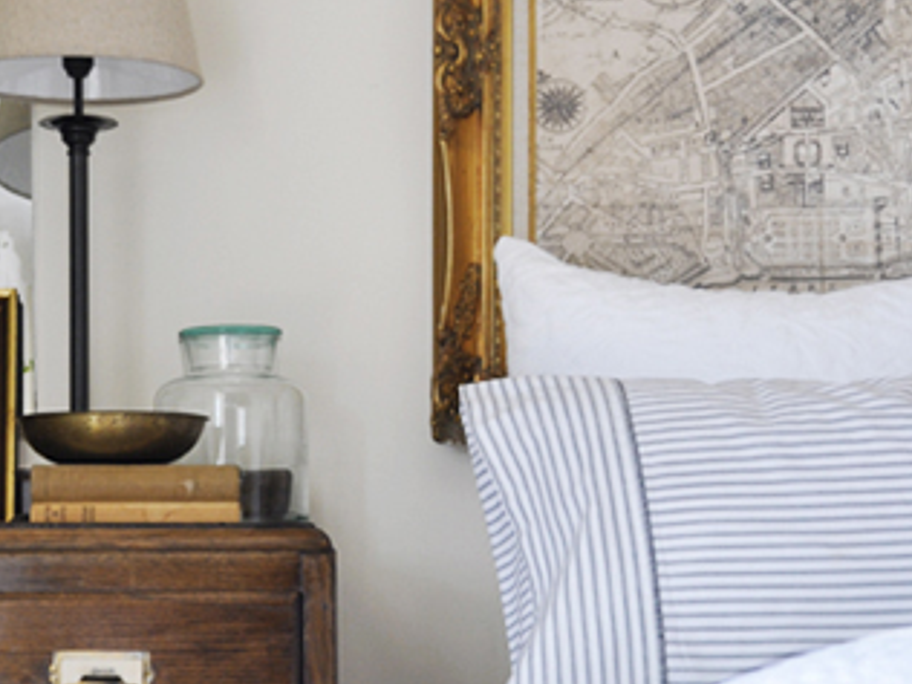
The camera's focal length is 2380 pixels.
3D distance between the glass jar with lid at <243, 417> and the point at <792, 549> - 2 feet
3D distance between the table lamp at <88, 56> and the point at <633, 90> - 2 feet
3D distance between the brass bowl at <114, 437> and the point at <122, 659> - 1 foot
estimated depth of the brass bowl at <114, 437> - 7 feet
